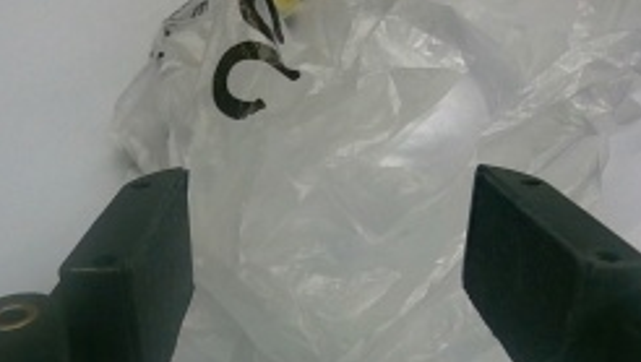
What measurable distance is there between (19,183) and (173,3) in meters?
0.134

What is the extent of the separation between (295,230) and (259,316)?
0.041 meters

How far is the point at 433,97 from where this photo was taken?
221mm

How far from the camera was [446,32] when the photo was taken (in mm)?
310

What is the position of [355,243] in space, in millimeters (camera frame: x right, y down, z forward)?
(12, 22, 194)

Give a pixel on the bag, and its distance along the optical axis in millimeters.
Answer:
[355, 214], 198 millimeters

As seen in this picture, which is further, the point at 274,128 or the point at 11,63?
the point at 11,63

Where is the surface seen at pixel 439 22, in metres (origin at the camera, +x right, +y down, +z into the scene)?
(0.062, -0.084, 0.311)

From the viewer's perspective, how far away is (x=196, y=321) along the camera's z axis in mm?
204

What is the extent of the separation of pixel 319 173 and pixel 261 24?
5.0cm

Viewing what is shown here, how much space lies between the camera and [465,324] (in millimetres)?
182

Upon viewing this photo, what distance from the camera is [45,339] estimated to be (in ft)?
0.219

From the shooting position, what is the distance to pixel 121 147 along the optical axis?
0.821 ft

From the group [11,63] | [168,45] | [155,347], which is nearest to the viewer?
[155,347]

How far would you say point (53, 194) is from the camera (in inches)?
9.02

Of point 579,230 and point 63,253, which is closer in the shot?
point 579,230

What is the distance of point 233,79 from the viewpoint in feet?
0.556

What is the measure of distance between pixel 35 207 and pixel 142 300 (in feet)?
0.567
